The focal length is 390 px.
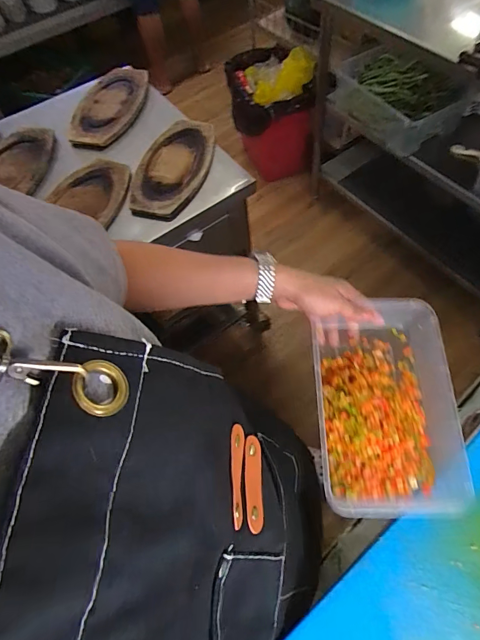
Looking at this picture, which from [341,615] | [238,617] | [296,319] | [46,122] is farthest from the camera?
[296,319]

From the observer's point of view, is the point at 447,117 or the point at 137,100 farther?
the point at 447,117

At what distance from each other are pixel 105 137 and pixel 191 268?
0.667 m

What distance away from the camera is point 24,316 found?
7.39 inches

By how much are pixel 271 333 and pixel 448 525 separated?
3.544ft

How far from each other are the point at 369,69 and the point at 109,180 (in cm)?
97.0

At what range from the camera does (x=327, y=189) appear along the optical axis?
1.675 meters

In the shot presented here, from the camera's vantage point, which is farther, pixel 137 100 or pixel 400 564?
pixel 137 100

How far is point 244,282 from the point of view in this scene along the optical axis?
1.439 ft

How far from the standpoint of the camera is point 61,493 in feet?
0.563

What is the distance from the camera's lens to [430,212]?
1505 mm

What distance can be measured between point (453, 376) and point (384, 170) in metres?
0.852

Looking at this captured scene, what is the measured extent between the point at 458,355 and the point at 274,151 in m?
1.142

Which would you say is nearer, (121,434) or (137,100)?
(121,434)

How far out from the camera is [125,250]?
0.406 m

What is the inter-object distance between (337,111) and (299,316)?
2.534ft

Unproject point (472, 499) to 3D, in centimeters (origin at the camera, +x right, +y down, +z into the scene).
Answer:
(27.5, 21.0, 45.6)

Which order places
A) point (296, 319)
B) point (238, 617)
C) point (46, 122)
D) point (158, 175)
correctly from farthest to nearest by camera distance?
point (296, 319)
point (46, 122)
point (158, 175)
point (238, 617)

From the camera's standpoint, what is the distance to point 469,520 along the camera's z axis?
45.0 centimetres

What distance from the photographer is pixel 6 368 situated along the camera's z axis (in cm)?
17.4

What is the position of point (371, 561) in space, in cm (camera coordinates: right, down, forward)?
(14.9, 27.0, 44.5)

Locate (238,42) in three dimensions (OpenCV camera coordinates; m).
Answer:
(-0.008, -1.615, 2.149)

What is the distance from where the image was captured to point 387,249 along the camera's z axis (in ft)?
5.268
